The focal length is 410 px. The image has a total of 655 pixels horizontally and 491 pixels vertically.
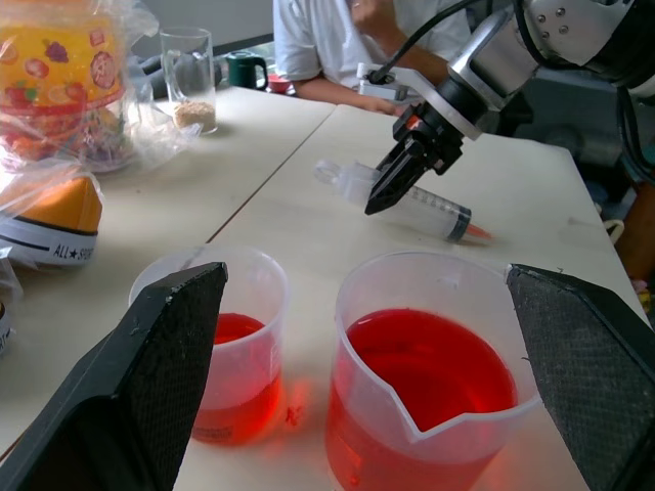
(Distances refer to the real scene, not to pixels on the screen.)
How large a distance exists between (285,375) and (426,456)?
0.417ft

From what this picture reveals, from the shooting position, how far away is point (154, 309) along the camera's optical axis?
70mm

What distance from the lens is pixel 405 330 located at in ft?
0.721

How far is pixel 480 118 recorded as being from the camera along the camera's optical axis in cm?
33.0

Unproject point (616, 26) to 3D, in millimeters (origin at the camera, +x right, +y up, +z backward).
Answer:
(189, 146, -261)

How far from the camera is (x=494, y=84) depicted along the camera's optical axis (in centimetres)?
31.1

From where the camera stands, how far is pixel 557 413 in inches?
3.10

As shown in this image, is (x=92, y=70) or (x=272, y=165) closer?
(x=92, y=70)

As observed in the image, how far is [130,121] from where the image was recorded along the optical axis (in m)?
0.450

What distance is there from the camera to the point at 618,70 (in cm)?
27.8

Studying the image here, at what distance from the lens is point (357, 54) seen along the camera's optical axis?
0.948 metres

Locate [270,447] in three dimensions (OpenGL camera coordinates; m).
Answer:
(-0.031, -0.110, -0.224)

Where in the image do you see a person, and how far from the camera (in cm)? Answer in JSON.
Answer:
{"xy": [338, 46], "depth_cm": 95.2}

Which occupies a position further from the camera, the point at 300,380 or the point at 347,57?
the point at 347,57

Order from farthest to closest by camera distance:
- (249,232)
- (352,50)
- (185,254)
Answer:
(352,50) > (249,232) > (185,254)

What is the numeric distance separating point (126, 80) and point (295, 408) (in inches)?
15.25

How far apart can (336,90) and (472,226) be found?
2.415ft

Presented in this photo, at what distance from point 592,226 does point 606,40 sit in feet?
0.793
